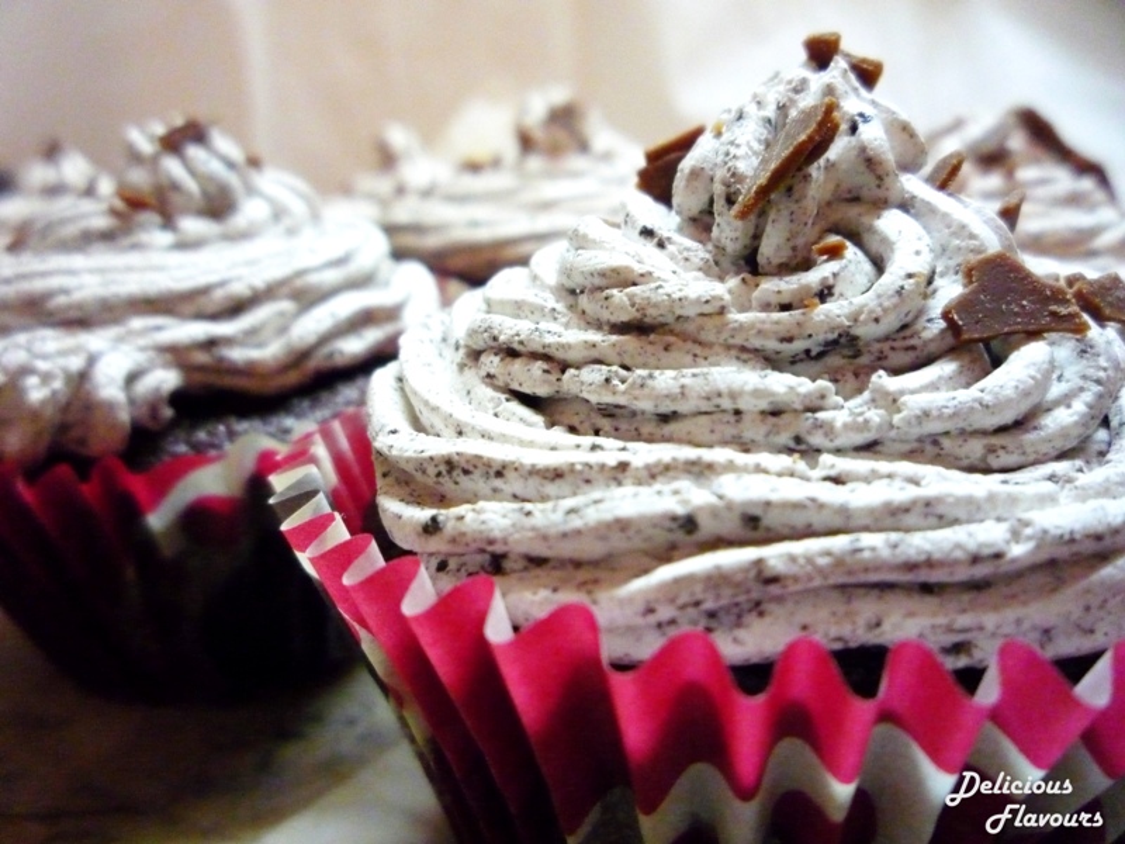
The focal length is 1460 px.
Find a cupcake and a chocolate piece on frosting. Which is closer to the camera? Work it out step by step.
Cupcake: pixel (498, 184), depth ≈ 26.9 cm
Chocolate piece on frosting: pixel (1010, 303), depth ≈ 14.4 cm
Depths: 14.4 < 26.9
Answer: chocolate piece on frosting
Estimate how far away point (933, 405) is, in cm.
13.8
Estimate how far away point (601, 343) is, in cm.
14.6
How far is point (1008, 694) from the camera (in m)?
0.13
